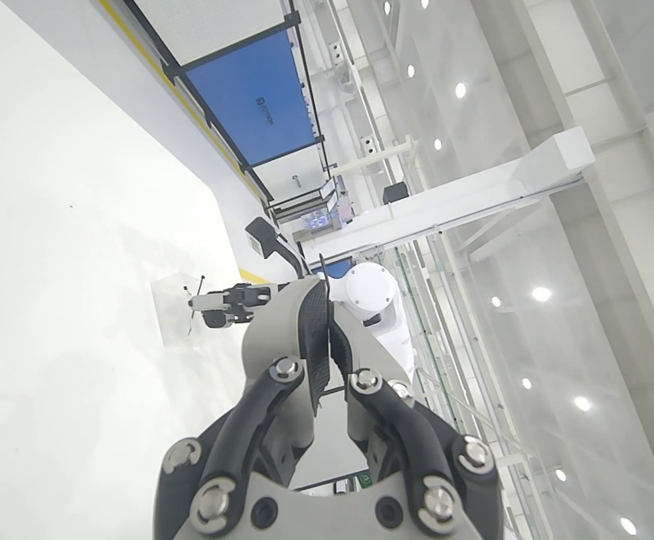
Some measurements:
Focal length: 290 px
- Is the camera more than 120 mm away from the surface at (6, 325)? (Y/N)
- Y
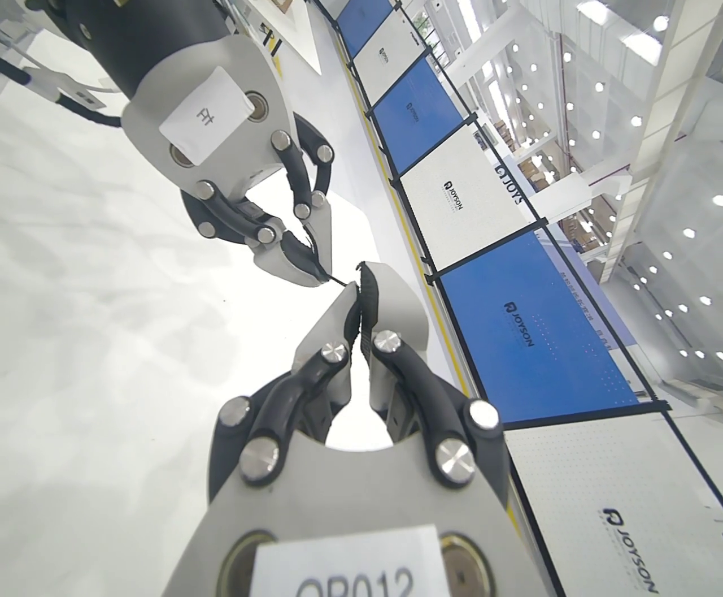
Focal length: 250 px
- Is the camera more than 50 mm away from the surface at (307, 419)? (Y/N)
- Y
